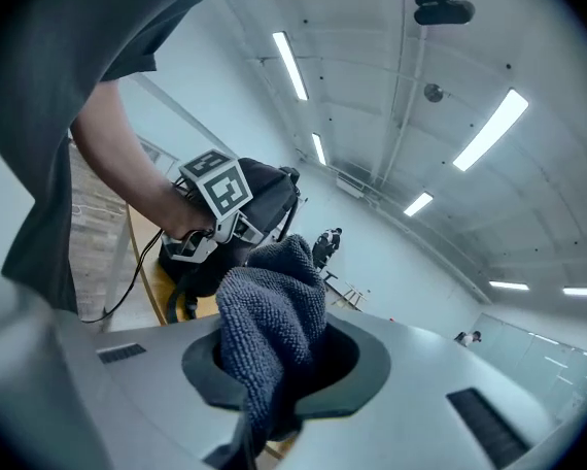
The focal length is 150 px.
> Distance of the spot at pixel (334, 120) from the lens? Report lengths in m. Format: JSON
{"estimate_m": 2.95}
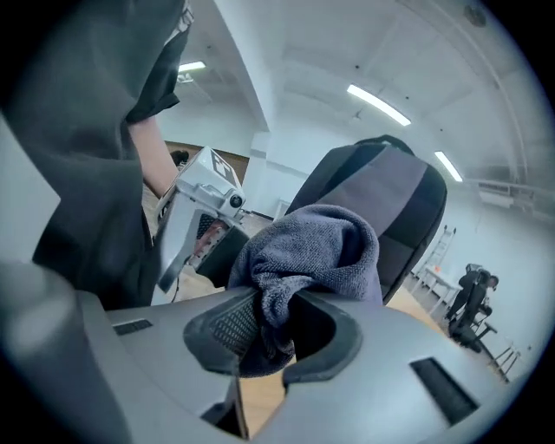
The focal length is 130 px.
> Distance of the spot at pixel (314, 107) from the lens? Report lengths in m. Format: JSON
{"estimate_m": 2.54}
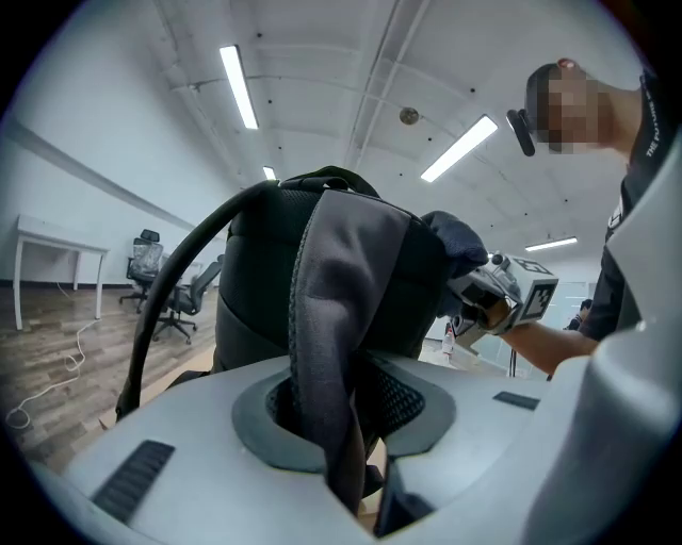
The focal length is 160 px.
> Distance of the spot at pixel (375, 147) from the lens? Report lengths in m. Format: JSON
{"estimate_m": 2.46}
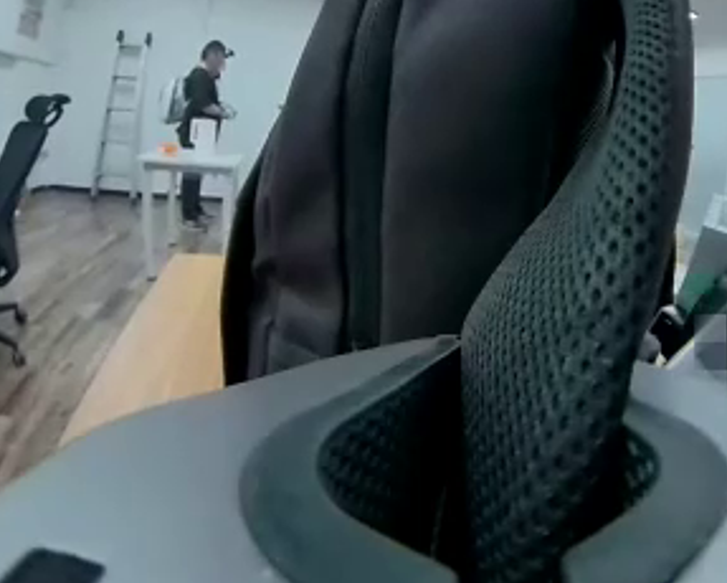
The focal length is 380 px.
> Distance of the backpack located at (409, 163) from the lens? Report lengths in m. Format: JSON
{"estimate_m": 0.12}
